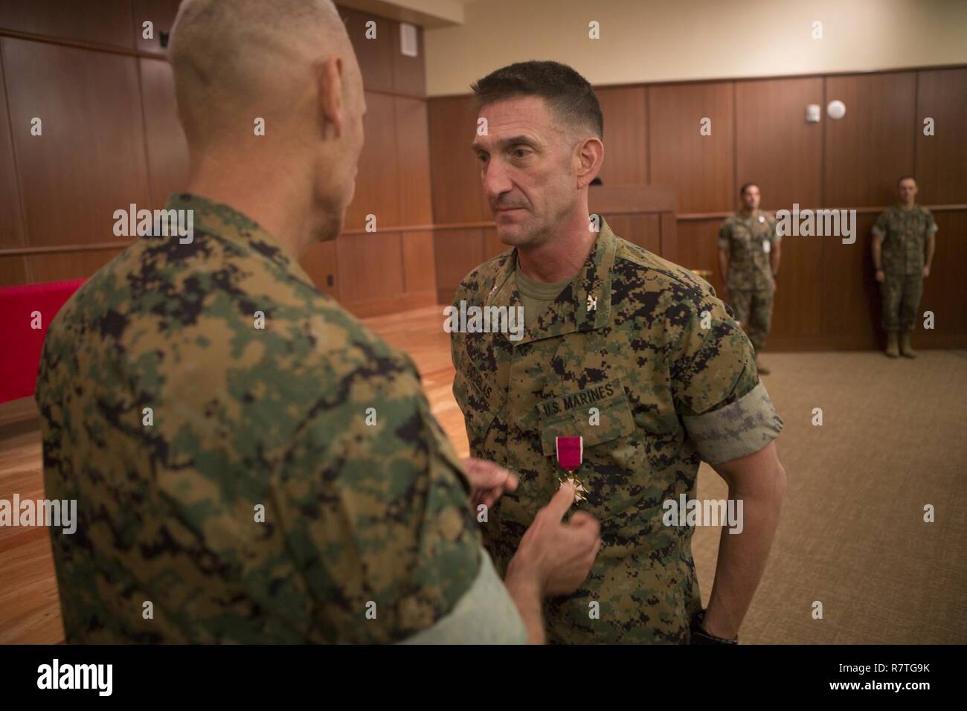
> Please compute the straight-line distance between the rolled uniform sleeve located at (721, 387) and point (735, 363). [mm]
Around 44 mm, point to point.
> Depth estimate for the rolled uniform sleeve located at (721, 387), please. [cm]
Somewhere near 158.7 cm.
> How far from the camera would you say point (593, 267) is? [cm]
It's 171.9 cm away.
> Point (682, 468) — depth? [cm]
Maybe 171.2 cm.
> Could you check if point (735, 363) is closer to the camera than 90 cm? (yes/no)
no
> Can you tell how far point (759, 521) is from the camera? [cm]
Close to 165.3 cm.
